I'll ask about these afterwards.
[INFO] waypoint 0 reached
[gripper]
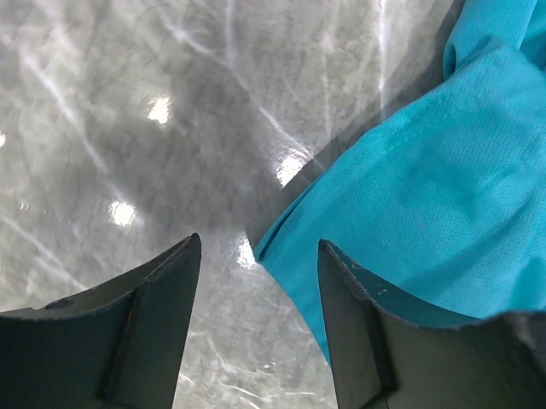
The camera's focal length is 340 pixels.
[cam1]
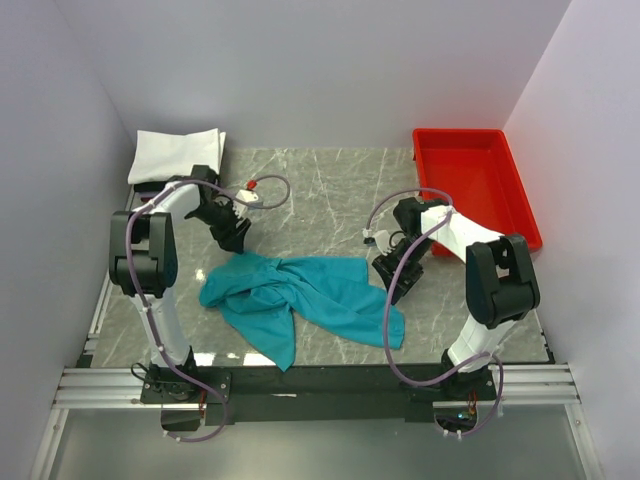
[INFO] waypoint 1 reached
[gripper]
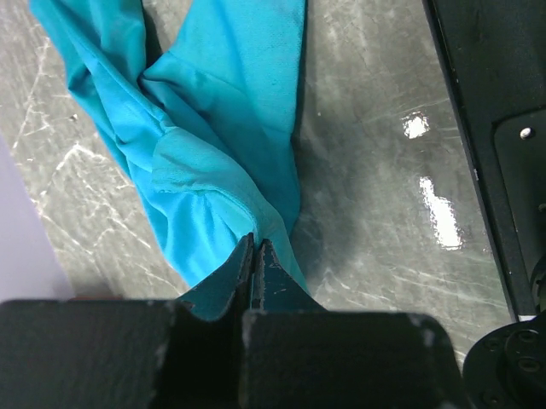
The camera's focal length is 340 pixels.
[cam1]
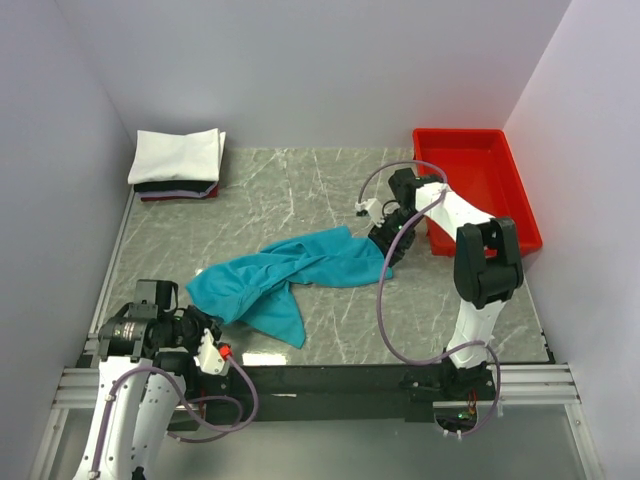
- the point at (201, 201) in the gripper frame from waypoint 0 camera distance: 16.1cm
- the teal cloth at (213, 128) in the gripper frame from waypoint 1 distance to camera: 27.0cm
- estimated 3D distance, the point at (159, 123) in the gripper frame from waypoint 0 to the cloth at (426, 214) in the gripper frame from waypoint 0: 12.8cm
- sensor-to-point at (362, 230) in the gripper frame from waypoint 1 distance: 24.7cm
